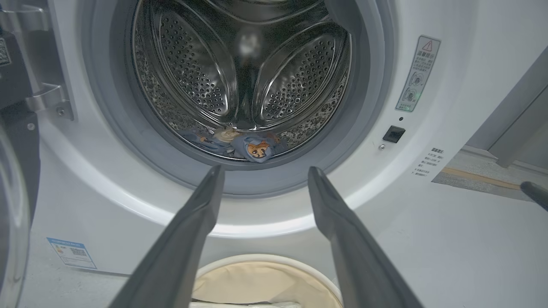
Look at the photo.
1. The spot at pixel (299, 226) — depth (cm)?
37.3 cm
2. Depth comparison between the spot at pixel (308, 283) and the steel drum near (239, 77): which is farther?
the steel drum near (239, 77)
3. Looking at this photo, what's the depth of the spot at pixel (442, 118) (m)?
0.254 m
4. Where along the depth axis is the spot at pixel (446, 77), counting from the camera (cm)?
23.1 cm
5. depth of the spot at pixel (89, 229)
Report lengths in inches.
13.8 in
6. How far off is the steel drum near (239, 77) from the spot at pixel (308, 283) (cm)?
51.4 cm
